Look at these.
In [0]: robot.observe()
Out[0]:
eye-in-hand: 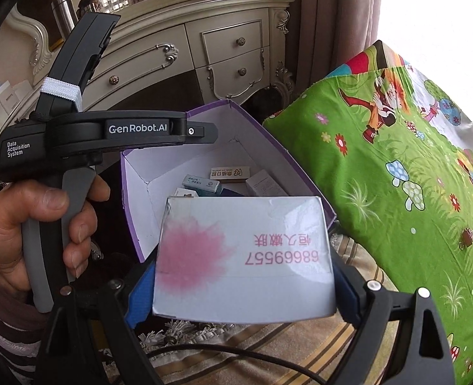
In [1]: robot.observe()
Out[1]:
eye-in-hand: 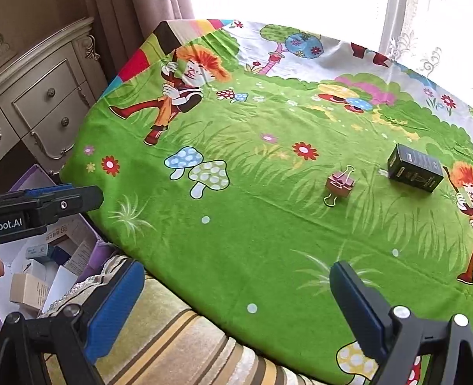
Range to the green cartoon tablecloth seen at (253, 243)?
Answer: Around 25.6 cm.
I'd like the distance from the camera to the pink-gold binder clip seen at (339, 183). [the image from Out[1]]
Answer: Around 27.3 cm.
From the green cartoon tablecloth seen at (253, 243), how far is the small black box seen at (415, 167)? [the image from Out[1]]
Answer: Around 24.4 cm.
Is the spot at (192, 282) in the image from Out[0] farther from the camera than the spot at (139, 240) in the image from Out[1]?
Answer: No.
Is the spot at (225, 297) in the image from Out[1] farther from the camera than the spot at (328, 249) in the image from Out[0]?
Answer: Yes.
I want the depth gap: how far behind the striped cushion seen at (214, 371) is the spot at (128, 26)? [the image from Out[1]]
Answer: Around 36.5 cm.
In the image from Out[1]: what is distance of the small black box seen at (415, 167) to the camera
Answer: Around 26.0 cm.
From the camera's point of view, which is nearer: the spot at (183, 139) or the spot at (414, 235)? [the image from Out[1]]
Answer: The spot at (414, 235).
